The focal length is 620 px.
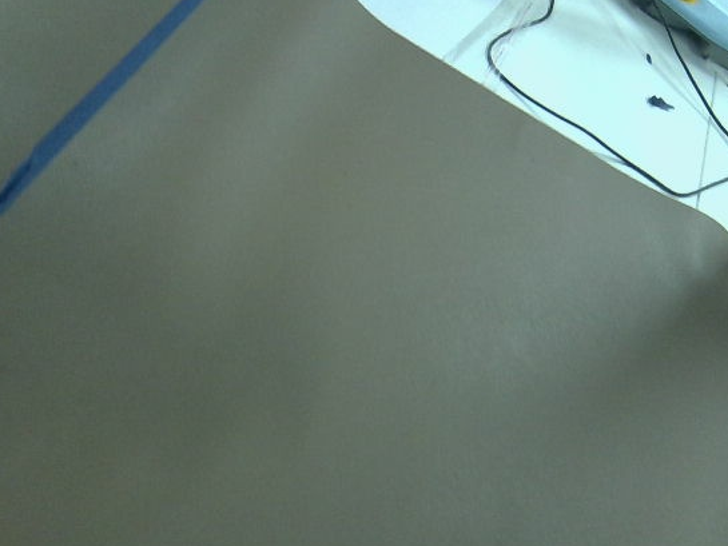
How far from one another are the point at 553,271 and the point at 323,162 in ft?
0.460

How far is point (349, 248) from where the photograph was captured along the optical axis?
31.1cm

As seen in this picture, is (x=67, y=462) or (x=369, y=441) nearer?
(x=67, y=462)

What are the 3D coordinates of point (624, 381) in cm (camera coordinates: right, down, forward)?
(13.7, 5.7, 32.9)

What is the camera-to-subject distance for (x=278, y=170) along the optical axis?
1.043 feet

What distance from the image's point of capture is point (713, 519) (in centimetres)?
30.8

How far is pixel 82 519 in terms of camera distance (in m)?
0.221

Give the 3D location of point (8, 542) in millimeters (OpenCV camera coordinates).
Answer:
(-124, 94, 211)

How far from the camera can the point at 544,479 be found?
28.8 cm

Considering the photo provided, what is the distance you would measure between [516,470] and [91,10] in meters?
0.314

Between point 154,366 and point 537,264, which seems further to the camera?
point 537,264

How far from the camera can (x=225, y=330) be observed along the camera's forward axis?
0.888 feet

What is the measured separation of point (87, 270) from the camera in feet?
0.862

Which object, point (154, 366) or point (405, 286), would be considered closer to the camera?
point (154, 366)

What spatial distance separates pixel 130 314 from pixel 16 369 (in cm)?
4.7

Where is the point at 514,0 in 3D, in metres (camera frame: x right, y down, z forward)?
(0.149, -0.270, 0.624)

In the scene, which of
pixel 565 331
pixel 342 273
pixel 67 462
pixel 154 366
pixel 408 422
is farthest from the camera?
pixel 565 331

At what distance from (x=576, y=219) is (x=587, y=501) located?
162 mm

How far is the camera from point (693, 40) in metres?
0.698

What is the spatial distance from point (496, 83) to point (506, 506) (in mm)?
401

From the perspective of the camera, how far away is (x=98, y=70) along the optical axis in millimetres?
310

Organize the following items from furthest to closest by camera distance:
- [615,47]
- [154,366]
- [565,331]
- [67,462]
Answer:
[615,47]
[565,331]
[154,366]
[67,462]

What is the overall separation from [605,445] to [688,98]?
0.486 meters
